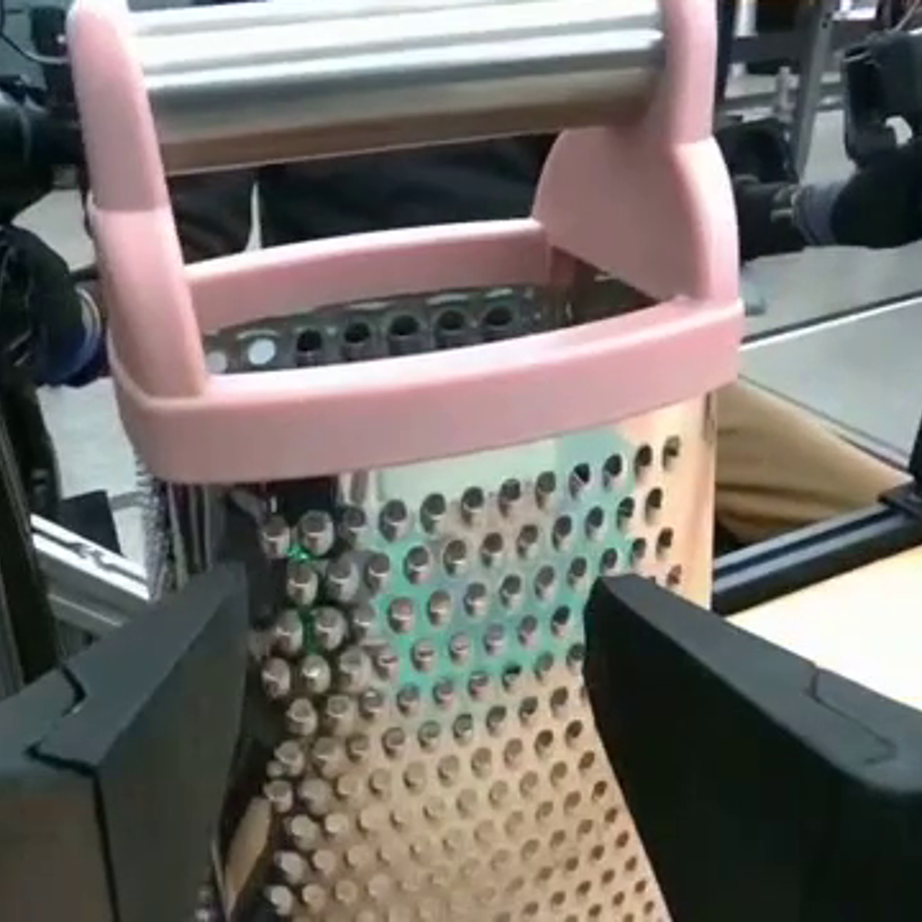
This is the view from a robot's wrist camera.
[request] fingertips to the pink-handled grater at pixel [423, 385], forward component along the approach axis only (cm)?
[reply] 2.8 cm
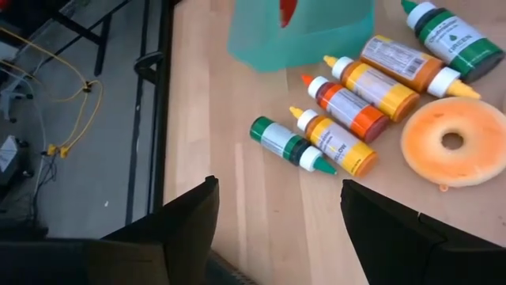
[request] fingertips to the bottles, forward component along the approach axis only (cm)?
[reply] 18.1 cm
